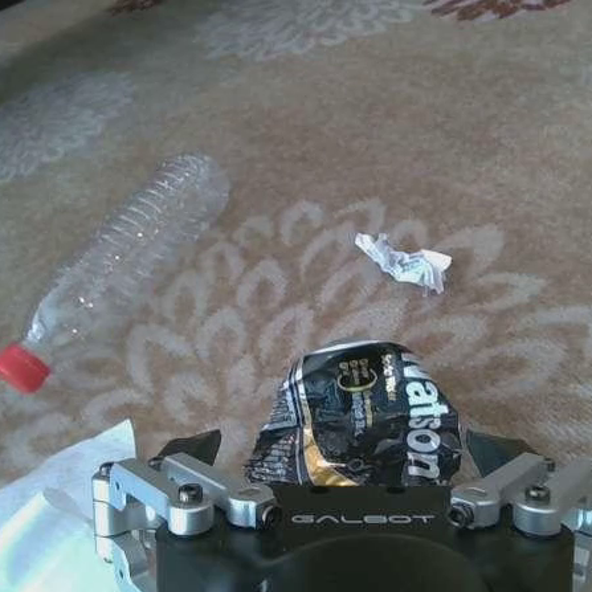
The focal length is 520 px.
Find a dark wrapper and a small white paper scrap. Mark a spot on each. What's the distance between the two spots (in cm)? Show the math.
Dark wrapper: at (359, 429), depth ≈ 24.0 cm
Small white paper scrap: at (404, 260), depth ≈ 34.8 cm
Gap in the image plane ≈ 9.9 cm
Depth gap = 34.8 − 24.0 = 10.8 cm
Total distance = √(gap in the image plane² + depth gap²) = √(9.9² + 10.8²) = 14.7 cm
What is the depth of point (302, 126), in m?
0.537
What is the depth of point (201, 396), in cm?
32.7
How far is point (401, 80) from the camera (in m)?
0.553
